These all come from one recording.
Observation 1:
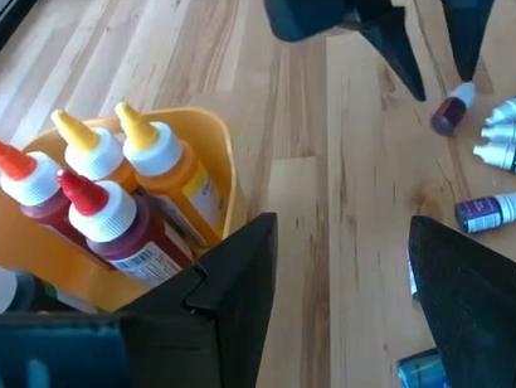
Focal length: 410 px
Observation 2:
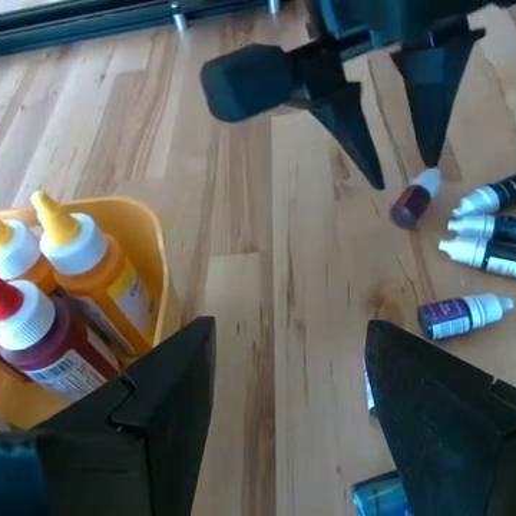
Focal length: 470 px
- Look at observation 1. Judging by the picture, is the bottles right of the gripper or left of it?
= right
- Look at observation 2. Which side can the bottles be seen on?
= right
